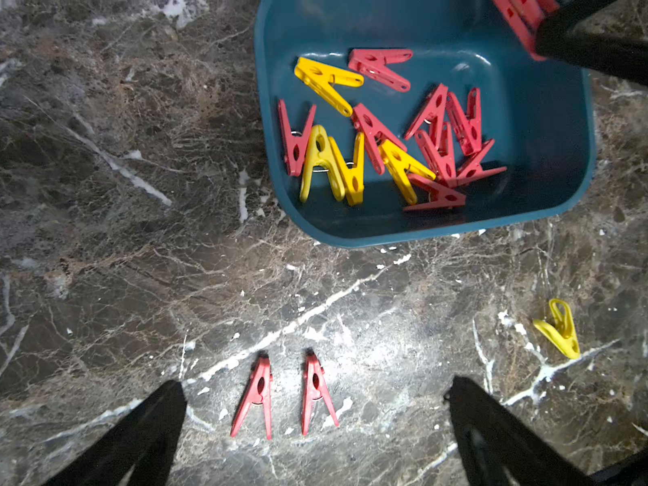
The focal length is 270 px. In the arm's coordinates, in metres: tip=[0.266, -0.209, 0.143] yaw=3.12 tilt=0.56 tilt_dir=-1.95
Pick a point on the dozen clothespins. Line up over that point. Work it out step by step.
Dozen clothespins: pixel (385, 138)
Spot straight below the gripper: (279, 310)
Error right in the picture ≈ 0.086 m
Error up in the picture ≈ 0.132 m
Picture right, in the arm's axes = (cos(yaw), sin(yaw)) = (cos(3.12), sin(3.12)) = (-1.000, 0.022)
Picture up, in the arm's axes = (-sin(yaw), cos(yaw)) = (-0.022, -1.000)
Move = error right × picture right + error up × picture up = 0.086 × (-1.000, 0.022) + 0.132 × (-0.022, -1.000) = (-0.089, -0.130) m
New position = tip + move = (0.266, -0.209) + (-0.089, -0.130) = (0.177, -0.339) m
Length of the move = √((-0.089)² + (-0.130)²) = 0.158 m
Lined up to begin with (within 0.02 m)? 0.158 ≥ 0.02, so no
